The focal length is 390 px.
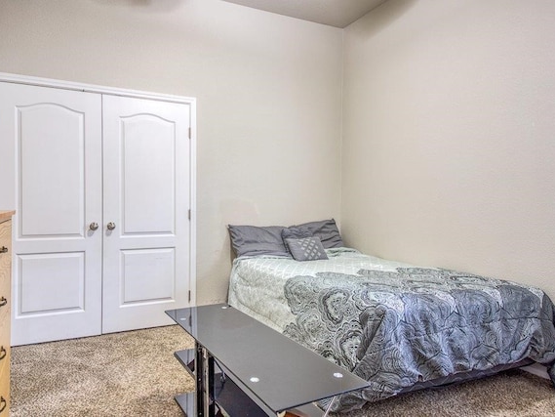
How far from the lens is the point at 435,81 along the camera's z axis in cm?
333

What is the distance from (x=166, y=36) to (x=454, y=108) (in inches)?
101

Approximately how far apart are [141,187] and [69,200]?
22.7 inches

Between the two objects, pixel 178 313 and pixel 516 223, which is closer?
pixel 178 313

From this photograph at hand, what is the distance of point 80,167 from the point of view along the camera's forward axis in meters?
3.19

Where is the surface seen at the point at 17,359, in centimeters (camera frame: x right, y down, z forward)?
(-181, 105, 270)

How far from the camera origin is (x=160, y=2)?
3.50 m

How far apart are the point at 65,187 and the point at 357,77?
3.05 meters

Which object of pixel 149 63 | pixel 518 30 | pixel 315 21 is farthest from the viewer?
pixel 315 21

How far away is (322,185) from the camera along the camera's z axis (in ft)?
14.3

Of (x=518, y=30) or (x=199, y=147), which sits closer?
(x=518, y=30)

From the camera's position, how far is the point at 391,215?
377 centimetres

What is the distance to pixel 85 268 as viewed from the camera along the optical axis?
3209mm

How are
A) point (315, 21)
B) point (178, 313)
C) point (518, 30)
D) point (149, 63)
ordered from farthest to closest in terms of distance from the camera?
1. point (315, 21)
2. point (149, 63)
3. point (518, 30)
4. point (178, 313)

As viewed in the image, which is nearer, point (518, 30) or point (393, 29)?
point (518, 30)

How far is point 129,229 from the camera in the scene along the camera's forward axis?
3379mm

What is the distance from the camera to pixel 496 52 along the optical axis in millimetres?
2862

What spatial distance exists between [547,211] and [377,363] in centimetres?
158

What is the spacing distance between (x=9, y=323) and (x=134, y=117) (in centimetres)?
215

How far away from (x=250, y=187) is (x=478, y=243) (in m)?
2.10

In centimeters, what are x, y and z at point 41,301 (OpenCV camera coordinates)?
(-186, 73, 306)

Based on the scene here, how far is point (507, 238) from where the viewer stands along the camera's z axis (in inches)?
110

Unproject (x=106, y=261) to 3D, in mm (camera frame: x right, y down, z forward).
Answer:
(-1441, 444, 3291)
